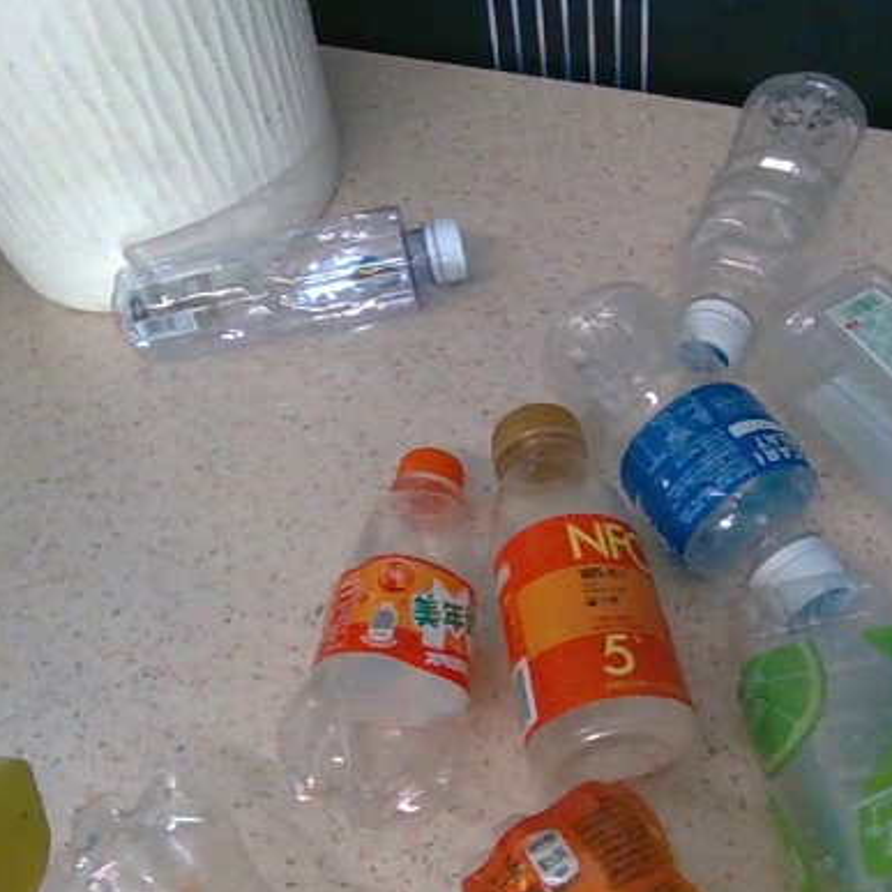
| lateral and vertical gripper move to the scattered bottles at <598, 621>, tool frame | right by 3.9 cm, down by 10.4 cm |
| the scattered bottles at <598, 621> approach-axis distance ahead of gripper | 17.5 cm |
